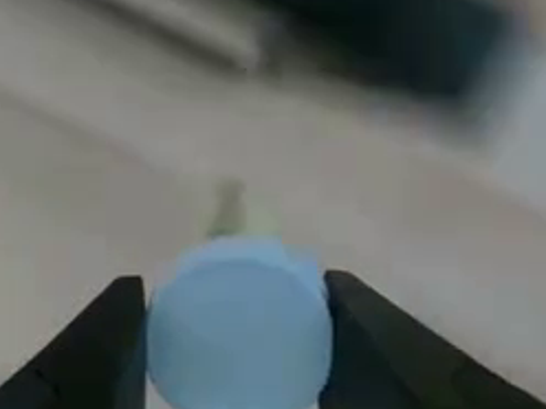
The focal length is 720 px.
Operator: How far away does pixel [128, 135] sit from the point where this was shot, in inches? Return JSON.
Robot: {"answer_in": 9.2}
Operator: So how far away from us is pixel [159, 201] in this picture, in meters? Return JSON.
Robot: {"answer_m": 0.239}
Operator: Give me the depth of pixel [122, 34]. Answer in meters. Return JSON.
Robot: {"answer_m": 0.227}
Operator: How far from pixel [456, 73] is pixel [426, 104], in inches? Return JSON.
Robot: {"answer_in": 0.5}
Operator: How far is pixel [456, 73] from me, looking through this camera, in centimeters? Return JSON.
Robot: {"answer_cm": 24.4}
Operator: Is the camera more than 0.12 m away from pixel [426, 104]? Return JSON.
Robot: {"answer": true}
